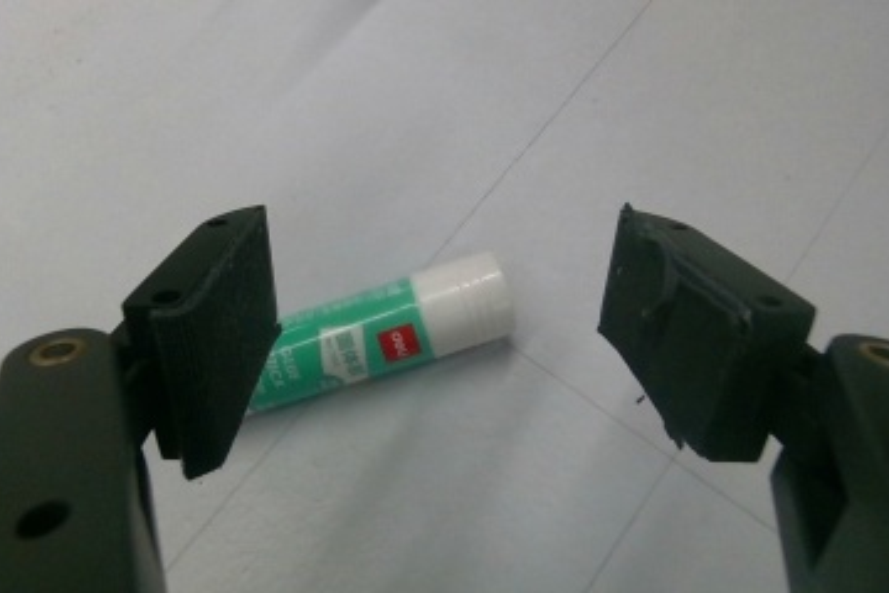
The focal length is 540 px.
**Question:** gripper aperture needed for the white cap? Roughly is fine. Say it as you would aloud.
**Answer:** Twenty-five millimetres.

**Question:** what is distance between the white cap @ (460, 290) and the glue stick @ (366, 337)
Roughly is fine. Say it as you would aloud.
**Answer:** Thirty millimetres.

